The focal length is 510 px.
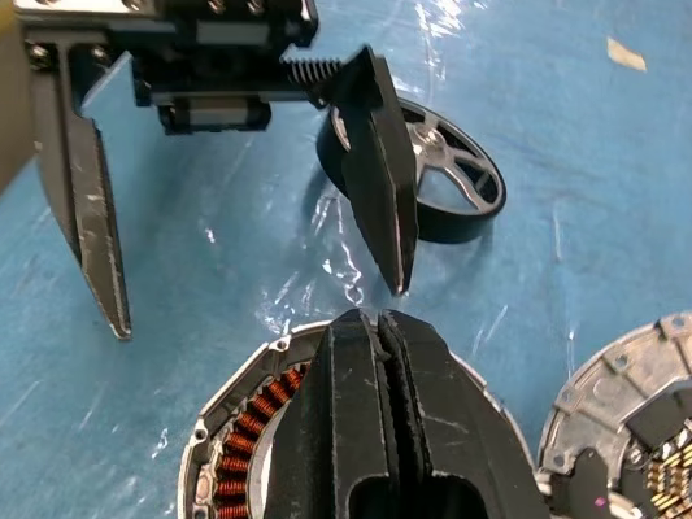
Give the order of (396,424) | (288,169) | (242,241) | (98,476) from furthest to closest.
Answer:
(288,169) > (242,241) > (98,476) > (396,424)

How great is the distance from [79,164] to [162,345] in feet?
0.254

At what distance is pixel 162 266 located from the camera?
0.643 feet

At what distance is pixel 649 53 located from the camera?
366 mm

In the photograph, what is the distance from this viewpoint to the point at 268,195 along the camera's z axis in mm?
227

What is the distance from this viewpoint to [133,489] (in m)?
0.149

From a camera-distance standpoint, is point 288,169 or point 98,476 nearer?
point 98,476

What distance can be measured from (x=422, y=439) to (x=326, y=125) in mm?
164

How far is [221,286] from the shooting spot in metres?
0.196

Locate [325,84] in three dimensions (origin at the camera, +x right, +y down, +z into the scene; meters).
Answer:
(-0.007, -0.057, 0.169)

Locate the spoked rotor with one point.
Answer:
(425, 181)

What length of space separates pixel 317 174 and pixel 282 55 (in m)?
0.087

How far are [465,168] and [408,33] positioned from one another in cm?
14.3

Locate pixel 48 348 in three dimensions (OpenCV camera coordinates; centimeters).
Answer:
(-10.3, 3.1, 16.9)

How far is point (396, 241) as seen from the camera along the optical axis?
14.4 centimetres

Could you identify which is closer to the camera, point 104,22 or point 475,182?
point 104,22

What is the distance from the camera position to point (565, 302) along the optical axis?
0.221 meters

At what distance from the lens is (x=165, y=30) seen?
0.434 feet
